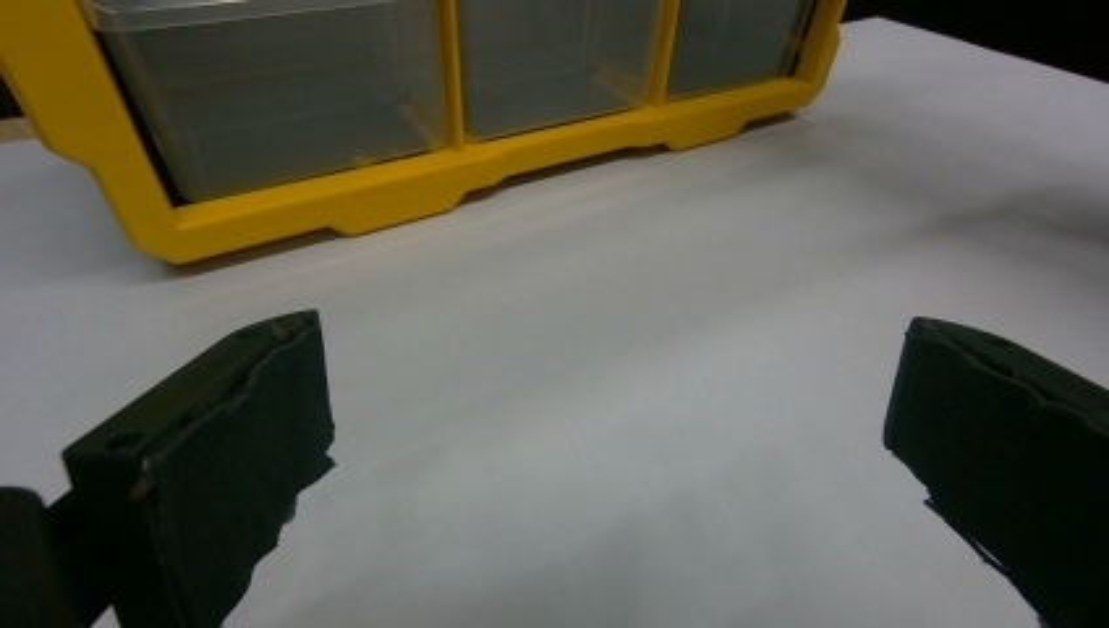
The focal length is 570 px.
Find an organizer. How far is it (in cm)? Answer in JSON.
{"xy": [393, 197], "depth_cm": 25.2}
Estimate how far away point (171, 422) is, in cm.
6.1
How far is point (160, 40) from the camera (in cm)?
18.7
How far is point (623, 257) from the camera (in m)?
0.252
